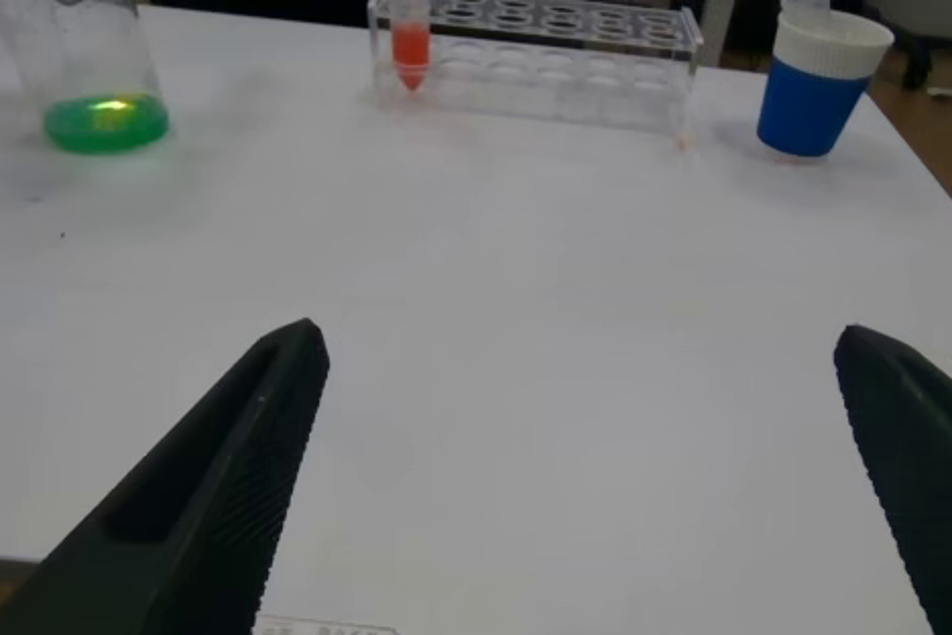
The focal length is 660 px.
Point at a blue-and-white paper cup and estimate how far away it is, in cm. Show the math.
Location: (828, 53)
Edge pixels: (770, 74), (864, 93)
Span in the image = sqrt((864 - 770)^2 + (93 - 74)^2) = 96 px
Actual span: about 6.5 cm
Distance from the camera = focal length * actual span / span in the image = 660 * 6.5 / 96 = 44.7 cm
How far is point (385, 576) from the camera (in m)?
0.23
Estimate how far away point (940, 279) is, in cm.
40.2
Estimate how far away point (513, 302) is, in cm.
35.0
